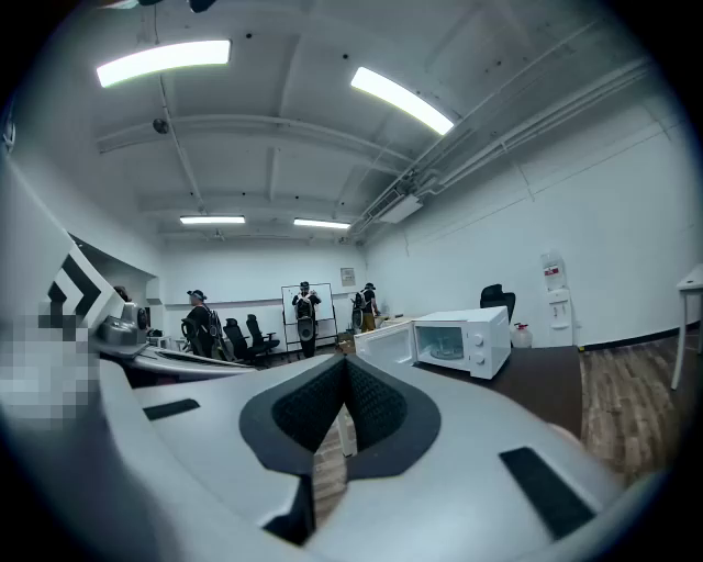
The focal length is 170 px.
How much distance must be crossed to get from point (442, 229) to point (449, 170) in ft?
3.633

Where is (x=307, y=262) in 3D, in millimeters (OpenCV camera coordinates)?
(-1187, -362, 4579)

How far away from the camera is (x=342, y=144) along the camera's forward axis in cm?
218.0

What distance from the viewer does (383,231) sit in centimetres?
449.6

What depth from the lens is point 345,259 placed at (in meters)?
5.124

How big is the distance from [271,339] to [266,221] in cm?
293.6

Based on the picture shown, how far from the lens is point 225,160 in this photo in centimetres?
196.3

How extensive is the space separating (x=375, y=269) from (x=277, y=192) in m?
3.322

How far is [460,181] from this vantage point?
2.421m

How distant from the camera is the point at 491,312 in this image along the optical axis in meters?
0.620

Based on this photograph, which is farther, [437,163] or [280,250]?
[280,250]

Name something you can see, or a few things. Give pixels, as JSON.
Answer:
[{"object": "microwave", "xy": [460, 344]}]

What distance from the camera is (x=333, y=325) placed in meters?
4.278

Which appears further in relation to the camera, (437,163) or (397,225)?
(397,225)

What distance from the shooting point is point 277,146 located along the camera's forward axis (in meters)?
1.859

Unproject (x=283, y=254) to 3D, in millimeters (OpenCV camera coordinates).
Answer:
(-1773, -588, 4325)

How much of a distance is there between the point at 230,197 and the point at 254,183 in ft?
2.077

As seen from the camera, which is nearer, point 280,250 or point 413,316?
point 413,316
